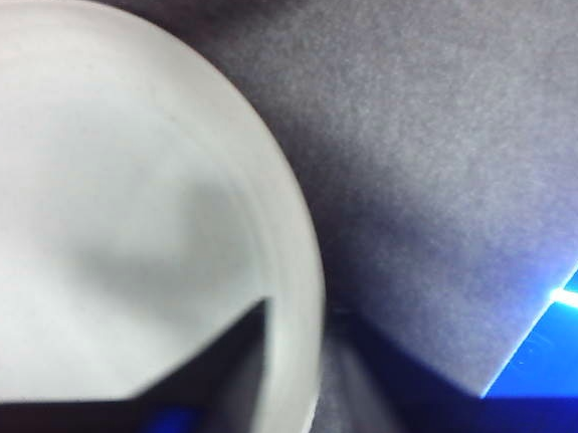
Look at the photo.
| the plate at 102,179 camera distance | 0.153 metres |
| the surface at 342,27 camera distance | 0.139 metres |
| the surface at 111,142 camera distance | 0.152 metres |
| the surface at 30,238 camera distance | 0.159 metres |
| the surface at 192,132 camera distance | 0.147 metres |
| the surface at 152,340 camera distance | 0.153 metres |
